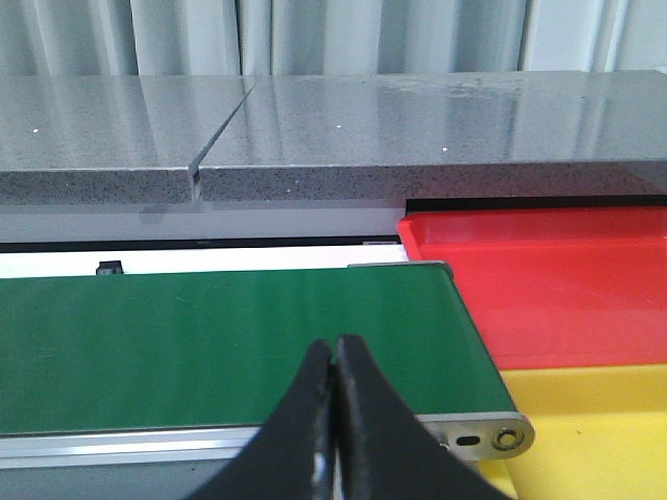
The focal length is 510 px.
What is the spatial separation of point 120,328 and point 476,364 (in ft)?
0.70

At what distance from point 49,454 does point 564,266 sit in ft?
1.52

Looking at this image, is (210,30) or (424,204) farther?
(210,30)

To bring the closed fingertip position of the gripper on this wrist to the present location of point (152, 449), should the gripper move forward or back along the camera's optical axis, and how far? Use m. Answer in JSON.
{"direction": "forward", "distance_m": 0.133}

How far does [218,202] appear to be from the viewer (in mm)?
544

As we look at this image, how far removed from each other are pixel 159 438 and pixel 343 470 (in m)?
0.18

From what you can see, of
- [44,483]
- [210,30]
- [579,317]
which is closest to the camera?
[44,483]

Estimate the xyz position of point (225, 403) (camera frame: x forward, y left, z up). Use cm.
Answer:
(26.3, 5.4, -8.5)

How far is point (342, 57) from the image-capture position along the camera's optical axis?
1.06m

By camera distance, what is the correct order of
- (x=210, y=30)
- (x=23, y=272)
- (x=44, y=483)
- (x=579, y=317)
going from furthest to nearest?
(x=210, y=30)
(x=23, y=272)
(x=579, y=317)
(x=44, y=483)

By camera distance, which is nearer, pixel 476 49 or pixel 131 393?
pixel 131 393

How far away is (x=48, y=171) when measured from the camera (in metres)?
0.52

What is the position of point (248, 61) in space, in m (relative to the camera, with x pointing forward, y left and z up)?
(1.080, 0.172, 0.369)

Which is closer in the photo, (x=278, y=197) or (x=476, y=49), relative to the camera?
(x=278, y=197)

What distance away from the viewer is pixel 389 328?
0.32m

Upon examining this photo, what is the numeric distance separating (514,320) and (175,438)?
0.30m

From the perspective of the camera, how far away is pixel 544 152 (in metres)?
0.55

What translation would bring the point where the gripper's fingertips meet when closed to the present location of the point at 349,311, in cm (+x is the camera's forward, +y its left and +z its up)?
(21.7, -0.9, -1.6)

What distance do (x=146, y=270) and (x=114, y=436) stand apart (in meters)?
0.30

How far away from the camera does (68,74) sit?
1105 mm

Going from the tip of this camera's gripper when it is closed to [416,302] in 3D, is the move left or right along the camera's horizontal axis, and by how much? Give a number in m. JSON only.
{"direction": "right", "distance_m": 0.054}

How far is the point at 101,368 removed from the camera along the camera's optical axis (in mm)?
288

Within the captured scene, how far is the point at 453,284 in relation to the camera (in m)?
0.36

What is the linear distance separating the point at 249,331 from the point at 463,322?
0.13 metres

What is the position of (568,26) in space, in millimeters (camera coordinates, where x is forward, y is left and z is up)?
(1021, -469, 417)

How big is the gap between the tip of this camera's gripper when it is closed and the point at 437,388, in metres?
0.17

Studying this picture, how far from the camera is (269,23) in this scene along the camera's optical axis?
1061 mm
